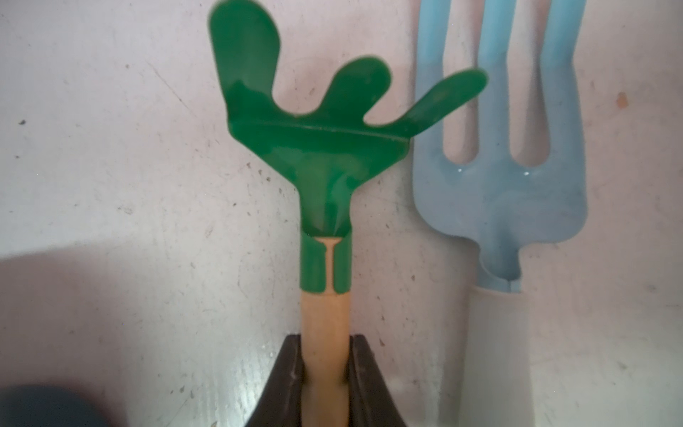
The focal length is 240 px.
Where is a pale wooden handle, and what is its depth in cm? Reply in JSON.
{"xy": [326, 307], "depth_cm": 8.0}
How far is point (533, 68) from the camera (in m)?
0.105
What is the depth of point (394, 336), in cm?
10.2
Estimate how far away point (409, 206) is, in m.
0.104
